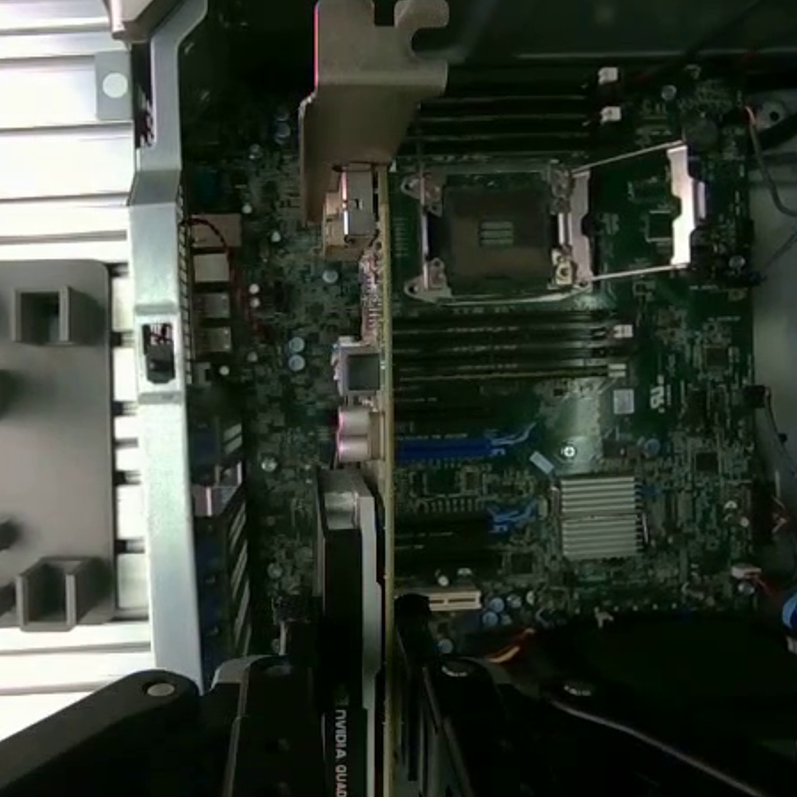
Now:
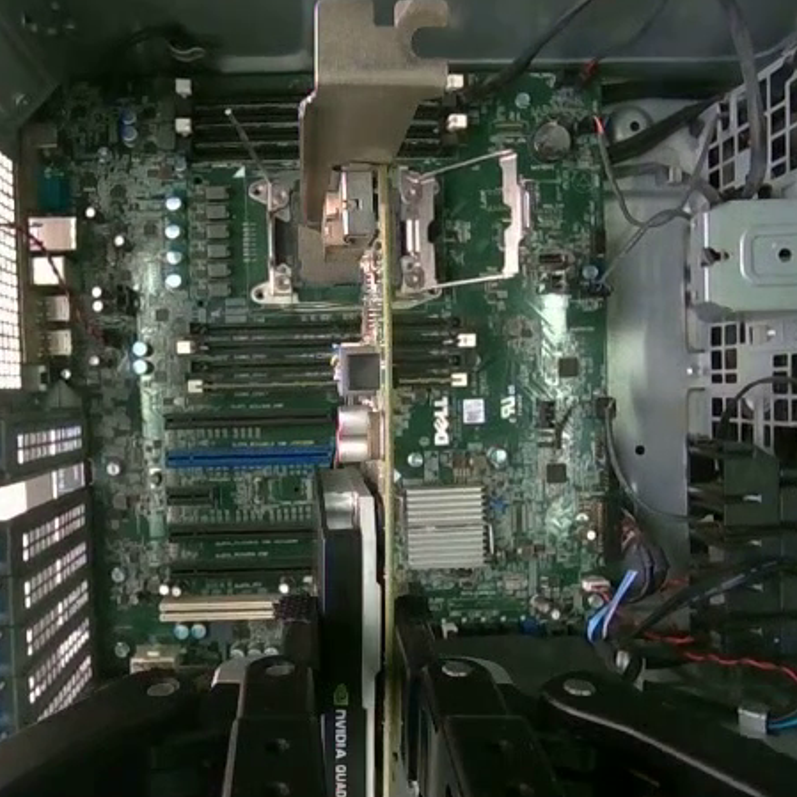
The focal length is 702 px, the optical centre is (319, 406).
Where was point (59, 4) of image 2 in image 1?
[241, 2]
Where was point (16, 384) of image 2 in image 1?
[190, 381]
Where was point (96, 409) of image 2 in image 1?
[251, 405]
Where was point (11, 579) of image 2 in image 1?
[225, 574]
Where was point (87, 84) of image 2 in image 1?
[237, 81]
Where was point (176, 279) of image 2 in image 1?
[332, 275]
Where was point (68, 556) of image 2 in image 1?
[242, 552]
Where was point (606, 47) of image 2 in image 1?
[763, 37]
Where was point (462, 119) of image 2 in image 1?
[616, 112]
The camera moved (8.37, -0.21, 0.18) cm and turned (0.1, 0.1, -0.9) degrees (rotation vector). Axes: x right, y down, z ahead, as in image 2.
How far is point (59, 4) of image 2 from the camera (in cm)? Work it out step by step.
Match in image 1: (241, 2)
Lens distortion: small
With the camera's turn undone = (241, 2) rotated by (-0.1, -0.1, 0.9) degrees = (246, 2)
Disparity in x = 246 − 59 = 187 px
Pixels from centre = 246 − 319 = -73 px
Depth = (focal length × move right − pixels from centre × move ahead) / disparity = (702 × 8.37 − (-73) × 0.18) / 187 = (5875.74 − (-13.14)) / 187 = 5888.88 / 187 = 31.5 cm
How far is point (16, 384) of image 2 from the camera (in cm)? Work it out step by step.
Match in image 1: (190, 381)
Lens distortion: small
With the camera's turn undone = (190, 381) rotated by (-0.1, -0.1, 0.9) degrees = (189, 380)
Disparity in x = 189 − 16 = 173 px
Pixels from centre = 189 − 319 = -130 px
Depth = (focal length × move right − pixels from centre × move ahead) / disparity = (702 × 8.37 − (-130) × 0.18) / 173 = (5875.74 − (-23.4)) / 173 = 5899.14 / 173 = 34.1 cm
